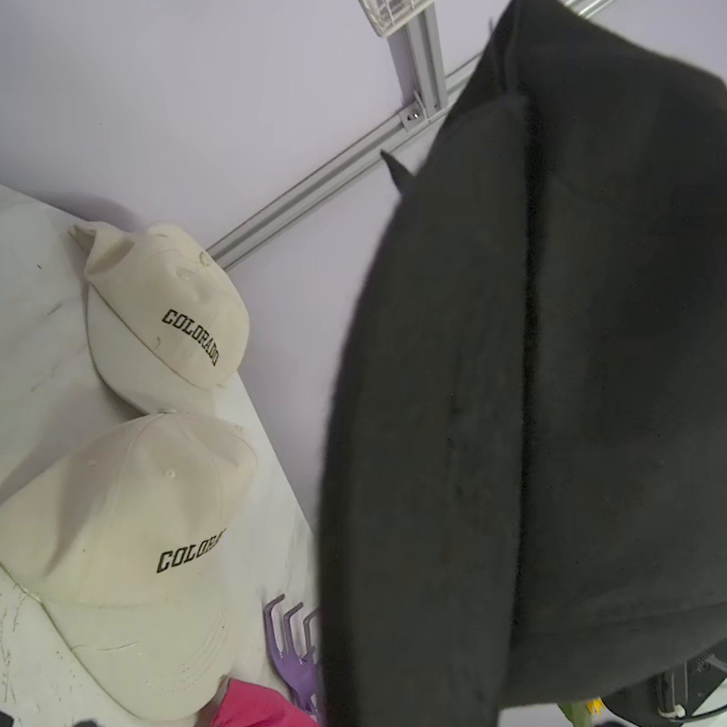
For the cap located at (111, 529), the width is 16 cm.
